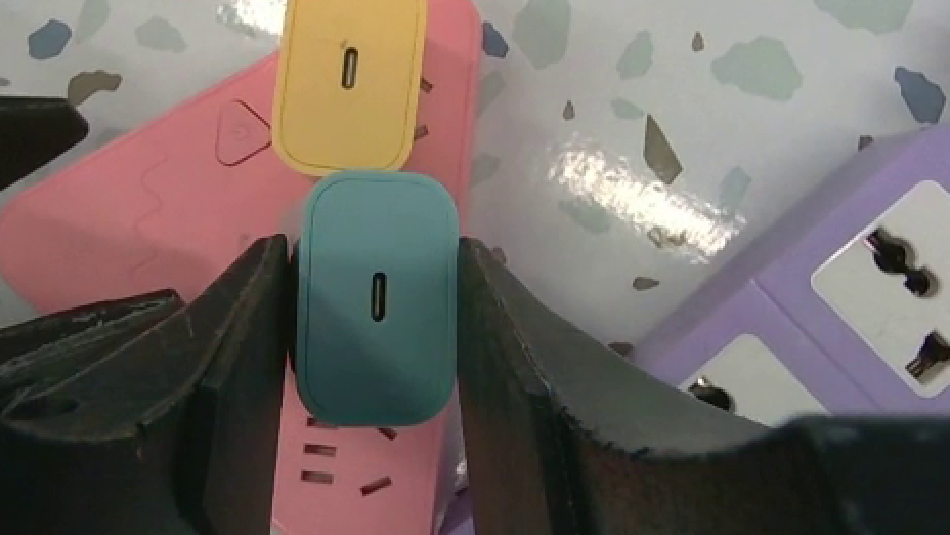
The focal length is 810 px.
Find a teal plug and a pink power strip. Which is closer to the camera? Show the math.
Teal plug: at (377, 247), depth ≈ 13.6 cm
Pink power strip: at (154, 212), depth ≈ 19.4 cm
Depths: 13.6 < 19.4
Answer: teal plug
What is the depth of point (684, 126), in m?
0.213
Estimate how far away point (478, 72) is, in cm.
19.4
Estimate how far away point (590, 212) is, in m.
0.216
